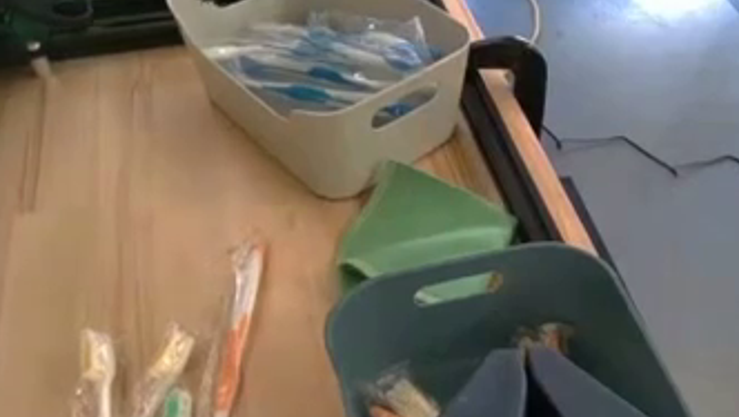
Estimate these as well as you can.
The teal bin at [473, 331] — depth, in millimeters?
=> Depth: 379 mm.
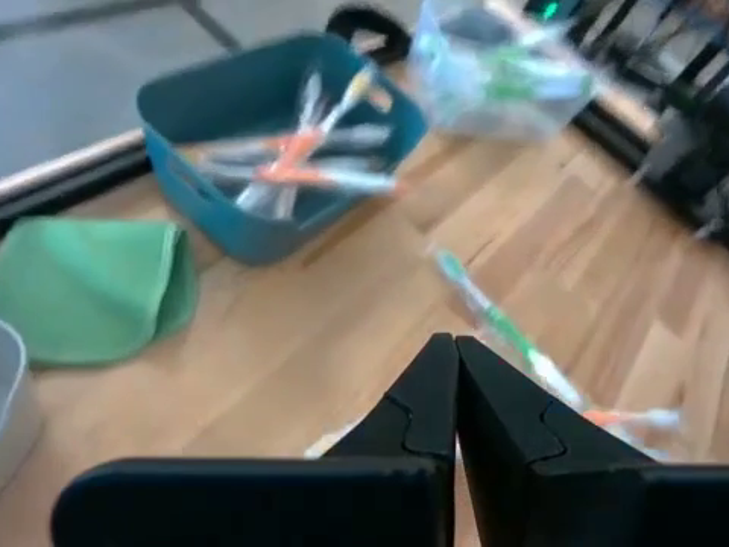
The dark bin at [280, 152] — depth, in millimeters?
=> Depth: 400 mm.
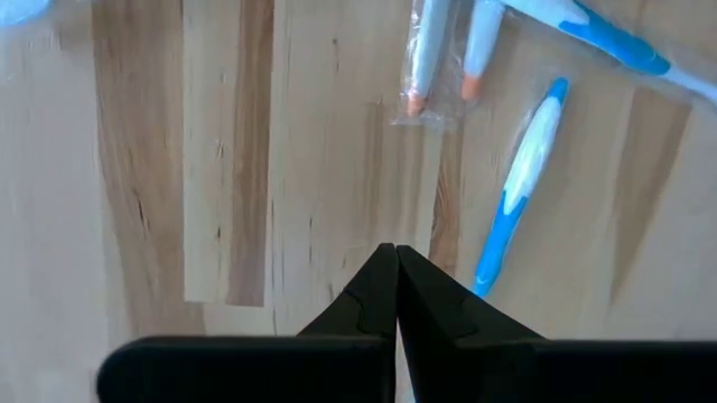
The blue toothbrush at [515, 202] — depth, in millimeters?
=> Depth: 185 mm.
